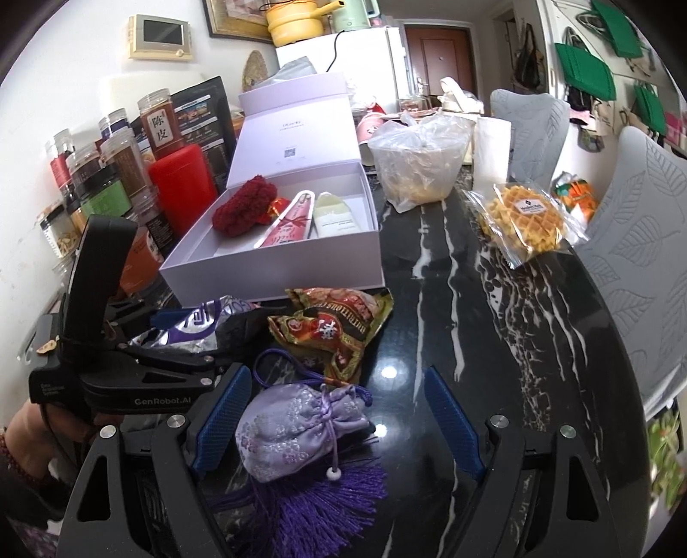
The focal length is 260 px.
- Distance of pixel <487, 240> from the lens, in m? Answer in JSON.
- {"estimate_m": 0.27}
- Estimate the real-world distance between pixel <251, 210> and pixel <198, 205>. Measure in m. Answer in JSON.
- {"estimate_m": 0.12}
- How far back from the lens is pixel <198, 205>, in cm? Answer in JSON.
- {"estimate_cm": 37}
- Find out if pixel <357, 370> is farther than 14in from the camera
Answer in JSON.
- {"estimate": false}
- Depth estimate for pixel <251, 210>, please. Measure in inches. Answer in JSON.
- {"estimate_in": 13}
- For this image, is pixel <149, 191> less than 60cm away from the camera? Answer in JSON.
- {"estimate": true}
